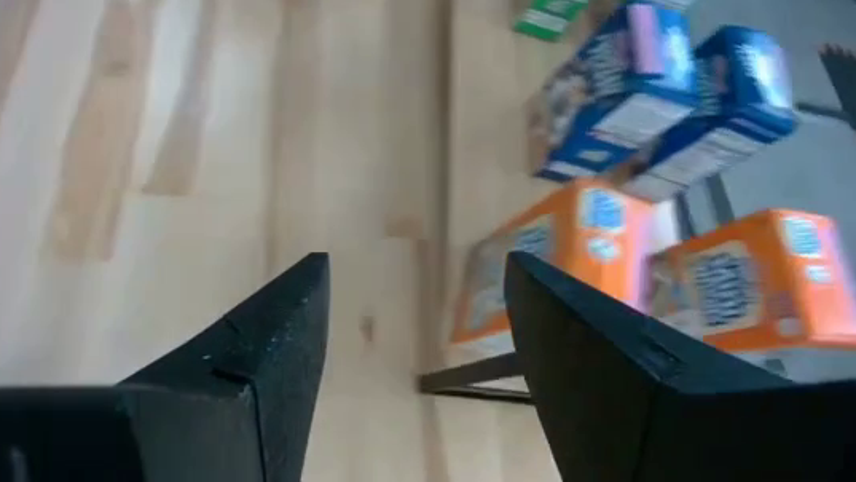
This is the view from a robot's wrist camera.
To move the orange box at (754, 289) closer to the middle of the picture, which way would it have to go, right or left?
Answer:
left
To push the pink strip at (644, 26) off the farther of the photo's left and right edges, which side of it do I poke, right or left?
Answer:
right
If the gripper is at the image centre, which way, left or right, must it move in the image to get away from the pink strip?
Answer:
left
